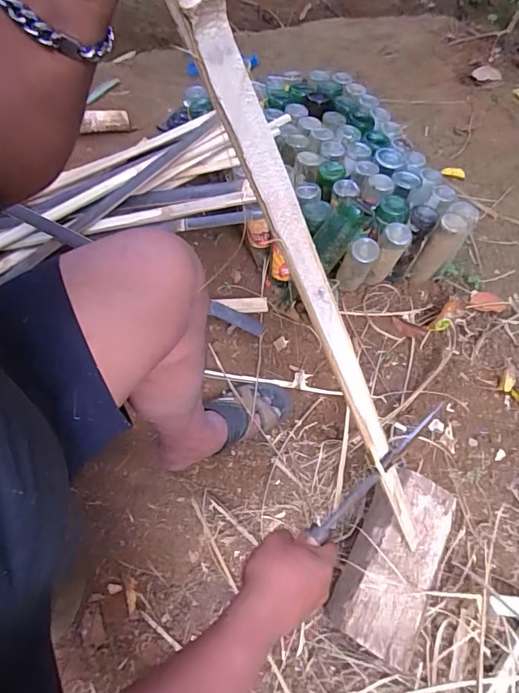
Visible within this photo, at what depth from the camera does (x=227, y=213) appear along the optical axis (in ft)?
3.030

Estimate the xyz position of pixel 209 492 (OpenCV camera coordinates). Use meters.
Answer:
(-0.093, 0.274, 0.835)

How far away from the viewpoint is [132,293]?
462 millimetres

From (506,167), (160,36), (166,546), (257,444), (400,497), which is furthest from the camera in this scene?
(160,36)

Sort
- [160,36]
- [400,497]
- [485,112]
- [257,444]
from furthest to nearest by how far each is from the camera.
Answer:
[160,36], [485,112], [257,444], [400,497]

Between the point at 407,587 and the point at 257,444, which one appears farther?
the point at 257,444

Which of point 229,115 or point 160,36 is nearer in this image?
point 229,115

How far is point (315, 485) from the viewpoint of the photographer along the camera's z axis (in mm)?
841

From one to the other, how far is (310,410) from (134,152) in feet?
2.358

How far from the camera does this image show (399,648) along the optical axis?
0.614 meters

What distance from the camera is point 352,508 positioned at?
2.723ft

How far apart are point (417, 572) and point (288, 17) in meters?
2.393

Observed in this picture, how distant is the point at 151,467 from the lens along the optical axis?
847 mm

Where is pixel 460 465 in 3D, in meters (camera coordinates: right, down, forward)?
(0.393, 0.232, 0.867)

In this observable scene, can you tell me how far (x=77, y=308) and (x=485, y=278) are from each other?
3.368 feet

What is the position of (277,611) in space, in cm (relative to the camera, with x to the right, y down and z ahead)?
(1.6, 23.9, 40.1)

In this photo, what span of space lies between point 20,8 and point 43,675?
556mm

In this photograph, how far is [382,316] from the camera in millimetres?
1011

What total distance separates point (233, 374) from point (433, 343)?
0.455 m

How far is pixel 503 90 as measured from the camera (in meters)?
1.690

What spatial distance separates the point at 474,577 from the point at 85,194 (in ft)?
3.582

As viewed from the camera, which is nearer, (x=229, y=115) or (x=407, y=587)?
(x=229, y=115)

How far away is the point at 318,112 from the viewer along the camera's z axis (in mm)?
1128
